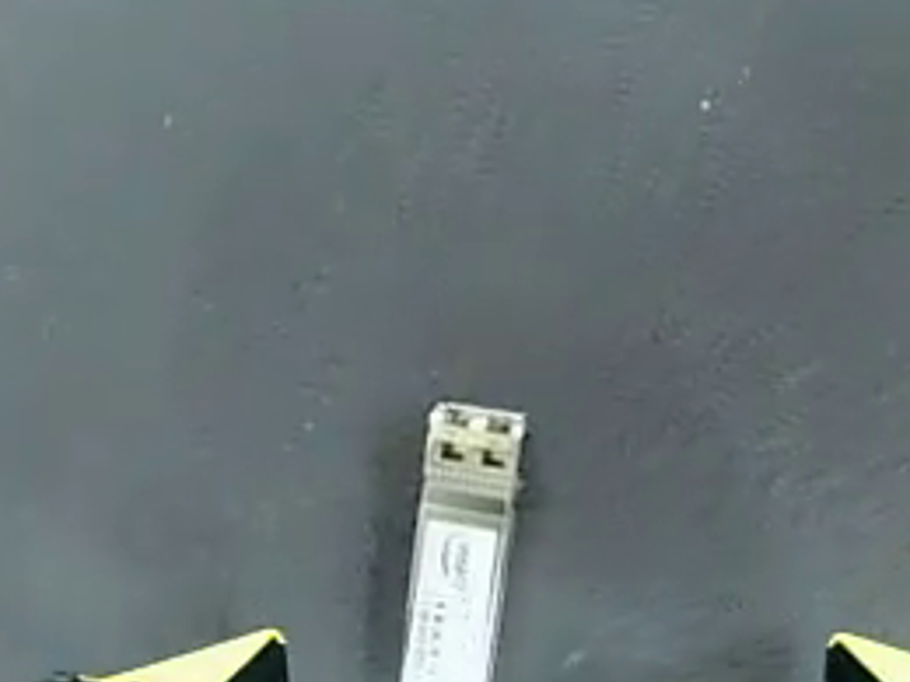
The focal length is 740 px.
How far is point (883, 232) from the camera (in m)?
0.115
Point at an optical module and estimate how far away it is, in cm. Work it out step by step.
Pixel: (460, 575)
Edge pixels: (411, 573), (504, 584)
Apparent span = sqrt((504 - 411)**2 + (584 - 573)**2) = 94 px
Real span ~ 1.4 cm
Depth = focal length * real span / apparent span = 740 * 1.4 / 94 = 11.0 cm
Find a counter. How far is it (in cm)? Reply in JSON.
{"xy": [449, 50], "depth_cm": 12.2}
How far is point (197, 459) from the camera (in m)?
0.120
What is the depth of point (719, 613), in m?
0.113
